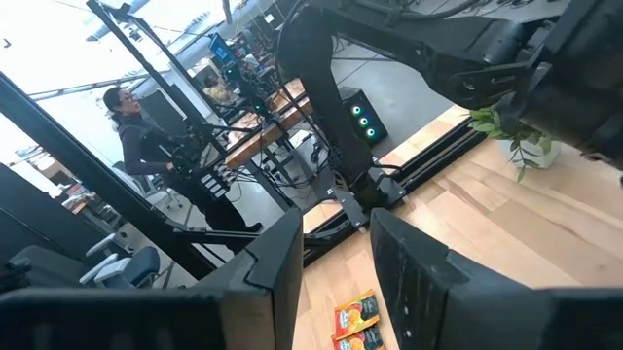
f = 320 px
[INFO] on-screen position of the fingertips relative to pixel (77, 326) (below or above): above
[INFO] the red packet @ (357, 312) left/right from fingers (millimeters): right 63
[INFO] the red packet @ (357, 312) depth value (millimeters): 498
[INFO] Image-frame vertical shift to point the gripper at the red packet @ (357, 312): down
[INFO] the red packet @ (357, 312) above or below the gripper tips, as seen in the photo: below
